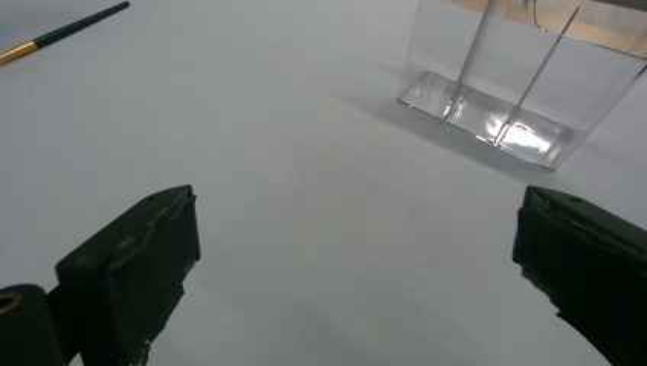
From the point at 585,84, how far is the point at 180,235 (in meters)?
0.228

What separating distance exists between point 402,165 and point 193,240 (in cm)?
17.3

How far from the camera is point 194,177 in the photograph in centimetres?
22.1

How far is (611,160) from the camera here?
0.241 m

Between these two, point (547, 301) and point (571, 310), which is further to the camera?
point (547, 301)

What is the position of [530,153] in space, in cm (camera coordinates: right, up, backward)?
(14.7, 2.1, -23.3)

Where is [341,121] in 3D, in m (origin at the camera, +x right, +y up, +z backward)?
(0.014, 0.048, -0.258)

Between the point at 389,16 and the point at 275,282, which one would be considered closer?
the point at 275,282

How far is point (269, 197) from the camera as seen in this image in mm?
213

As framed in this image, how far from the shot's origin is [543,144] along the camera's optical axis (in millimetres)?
225

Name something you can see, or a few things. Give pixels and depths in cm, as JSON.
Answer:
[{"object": "pen", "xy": [66, 31], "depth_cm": 32.8}, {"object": "box", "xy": [525, 78], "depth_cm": 20.7}]

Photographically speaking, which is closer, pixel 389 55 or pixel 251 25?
pixel 389 55

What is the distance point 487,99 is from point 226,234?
19.4 centimetres

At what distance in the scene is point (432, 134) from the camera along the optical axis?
252 millimetres

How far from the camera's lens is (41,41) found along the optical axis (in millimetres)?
313

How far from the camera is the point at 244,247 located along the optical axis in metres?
0.190

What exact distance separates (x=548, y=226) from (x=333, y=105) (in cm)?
21.1

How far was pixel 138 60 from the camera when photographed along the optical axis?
304 mm
